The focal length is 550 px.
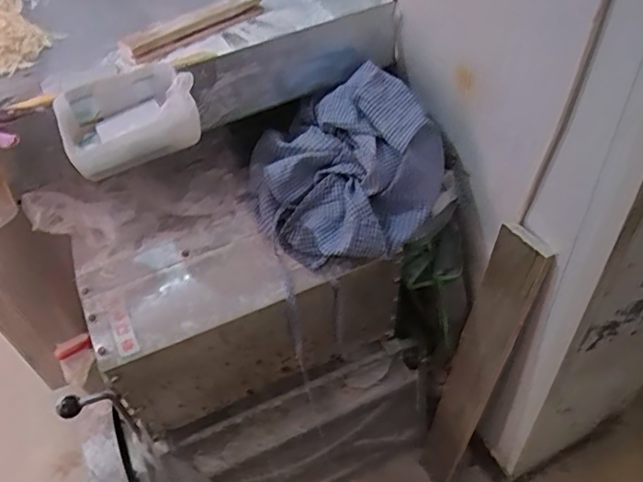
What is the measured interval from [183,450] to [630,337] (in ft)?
2.55

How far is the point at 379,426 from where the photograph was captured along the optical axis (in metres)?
1.10

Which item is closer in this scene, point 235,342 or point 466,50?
point 466,50

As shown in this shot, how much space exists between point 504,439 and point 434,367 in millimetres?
204

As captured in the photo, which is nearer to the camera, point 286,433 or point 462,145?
point 462,145

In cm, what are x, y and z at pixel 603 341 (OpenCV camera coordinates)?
(41.3, 14.8, 79.9)

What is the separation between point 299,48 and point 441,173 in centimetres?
27.2

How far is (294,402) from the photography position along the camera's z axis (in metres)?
0.99

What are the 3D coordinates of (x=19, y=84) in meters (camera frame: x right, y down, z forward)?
(-0.510, -0.265, 0.921)

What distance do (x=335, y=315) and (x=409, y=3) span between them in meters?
0.44

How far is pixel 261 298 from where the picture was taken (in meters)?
0.72

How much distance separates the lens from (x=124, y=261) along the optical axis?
2.560ft

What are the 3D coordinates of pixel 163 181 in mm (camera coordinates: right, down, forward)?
(-250, -94, 861)

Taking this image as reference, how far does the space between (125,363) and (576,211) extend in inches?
28.20

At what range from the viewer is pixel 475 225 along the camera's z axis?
81.5 cm

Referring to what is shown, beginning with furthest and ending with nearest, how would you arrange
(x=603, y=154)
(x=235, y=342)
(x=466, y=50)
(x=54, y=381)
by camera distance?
(x=54, y=381) > (x=235, y=342) > (x=603, y=154) > (x=466, y=50)

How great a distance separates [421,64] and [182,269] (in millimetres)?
433

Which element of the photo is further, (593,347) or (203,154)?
(203,154)

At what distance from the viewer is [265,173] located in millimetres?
790

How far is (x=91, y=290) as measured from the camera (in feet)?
2.48

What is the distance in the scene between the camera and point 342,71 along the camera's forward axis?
77.0 cm

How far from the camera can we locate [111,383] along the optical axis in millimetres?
736

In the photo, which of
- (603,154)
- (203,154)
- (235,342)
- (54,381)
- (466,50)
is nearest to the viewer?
(466,50)
